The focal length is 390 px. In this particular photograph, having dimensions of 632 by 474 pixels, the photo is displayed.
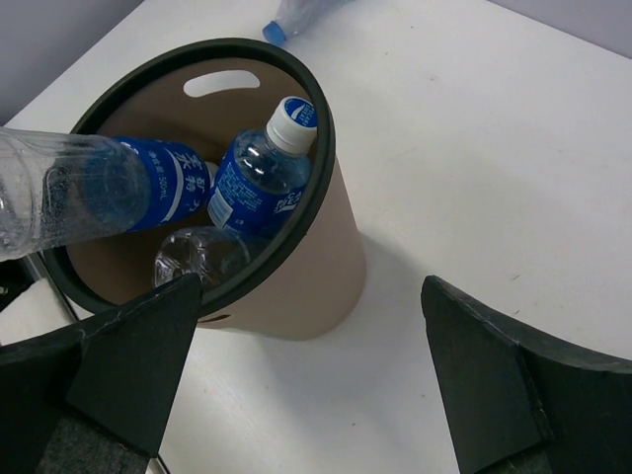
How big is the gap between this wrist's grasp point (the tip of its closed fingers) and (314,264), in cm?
9.6

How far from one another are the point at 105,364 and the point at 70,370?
1.2 cm

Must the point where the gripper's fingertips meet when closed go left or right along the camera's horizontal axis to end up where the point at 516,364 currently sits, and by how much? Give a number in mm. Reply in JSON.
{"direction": "right", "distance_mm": 43}

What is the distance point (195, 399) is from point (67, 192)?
320 mm

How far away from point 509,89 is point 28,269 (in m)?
0.70

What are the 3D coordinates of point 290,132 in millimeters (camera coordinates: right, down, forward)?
(-21, -61, 235)

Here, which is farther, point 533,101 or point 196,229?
point 533,101

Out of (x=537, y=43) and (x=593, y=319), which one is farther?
(x=537, y=43)

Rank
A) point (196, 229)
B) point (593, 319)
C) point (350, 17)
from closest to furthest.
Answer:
point (196, 229) < point (593, 319) < point (350, 17)

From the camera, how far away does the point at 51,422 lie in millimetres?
70

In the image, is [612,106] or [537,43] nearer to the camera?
[612,106]

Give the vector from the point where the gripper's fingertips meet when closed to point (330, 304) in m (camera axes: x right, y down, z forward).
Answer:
(0.011, 0.044, 0.198)

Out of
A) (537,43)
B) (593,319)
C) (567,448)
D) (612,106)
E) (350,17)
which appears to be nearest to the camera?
(567,448)

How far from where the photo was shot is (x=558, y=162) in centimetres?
42.7

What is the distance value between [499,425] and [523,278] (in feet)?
1.15

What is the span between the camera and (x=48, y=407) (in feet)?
0.23

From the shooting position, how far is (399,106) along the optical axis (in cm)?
50.6

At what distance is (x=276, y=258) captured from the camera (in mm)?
193

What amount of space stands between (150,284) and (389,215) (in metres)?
0.27

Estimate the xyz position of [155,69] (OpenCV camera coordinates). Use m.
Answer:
(-0.122, -0.119, 0.277)

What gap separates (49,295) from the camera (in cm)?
53.0

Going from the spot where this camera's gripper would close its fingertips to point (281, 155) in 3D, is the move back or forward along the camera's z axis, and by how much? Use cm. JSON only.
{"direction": "forward", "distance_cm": 10.1}

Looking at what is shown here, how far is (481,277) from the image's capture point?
403 millimetres

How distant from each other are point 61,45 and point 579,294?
92.6cm

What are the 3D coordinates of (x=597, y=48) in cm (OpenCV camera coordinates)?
(33.1, -22.4, 46.4)

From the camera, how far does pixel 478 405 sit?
0.309 ft

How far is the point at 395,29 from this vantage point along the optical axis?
21.85 inches
